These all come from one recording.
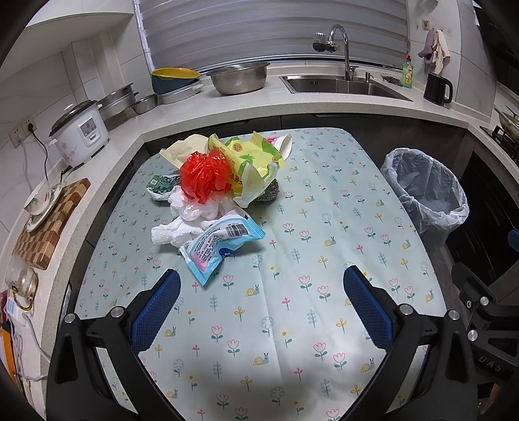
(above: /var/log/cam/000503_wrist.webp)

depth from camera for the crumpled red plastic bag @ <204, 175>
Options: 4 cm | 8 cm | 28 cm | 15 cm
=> 28 cm
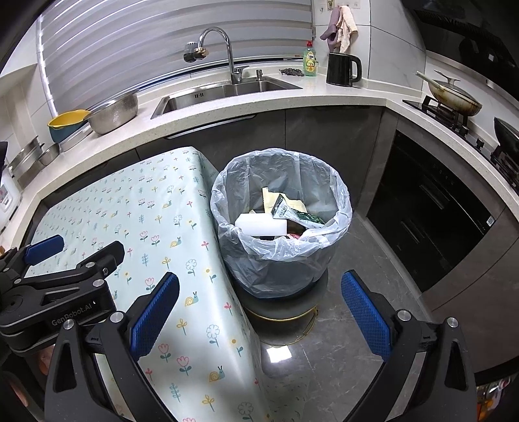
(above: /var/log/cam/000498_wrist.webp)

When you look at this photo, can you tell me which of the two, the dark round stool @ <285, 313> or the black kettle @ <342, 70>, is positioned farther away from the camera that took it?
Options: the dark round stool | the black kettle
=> the black kettle
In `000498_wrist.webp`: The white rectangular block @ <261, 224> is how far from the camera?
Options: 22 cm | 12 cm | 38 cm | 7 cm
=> 38 cm
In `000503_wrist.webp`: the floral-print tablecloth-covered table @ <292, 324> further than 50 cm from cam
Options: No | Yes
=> No
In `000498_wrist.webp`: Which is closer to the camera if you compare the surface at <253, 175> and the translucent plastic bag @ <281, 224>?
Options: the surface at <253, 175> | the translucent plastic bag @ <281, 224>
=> the translucent plastic bag @ <281, 224>
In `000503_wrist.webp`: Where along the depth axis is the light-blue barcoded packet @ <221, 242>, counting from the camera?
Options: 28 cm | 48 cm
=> 28 cm
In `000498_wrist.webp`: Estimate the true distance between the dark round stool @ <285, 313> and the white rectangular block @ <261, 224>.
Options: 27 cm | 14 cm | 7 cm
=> 27 cm
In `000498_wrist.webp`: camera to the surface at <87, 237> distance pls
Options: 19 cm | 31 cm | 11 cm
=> 31 cm
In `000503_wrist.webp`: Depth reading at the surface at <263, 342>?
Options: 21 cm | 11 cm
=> 21 cm
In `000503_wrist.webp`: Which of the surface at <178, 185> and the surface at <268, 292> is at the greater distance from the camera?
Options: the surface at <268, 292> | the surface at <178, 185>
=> the surface at <178, 185>
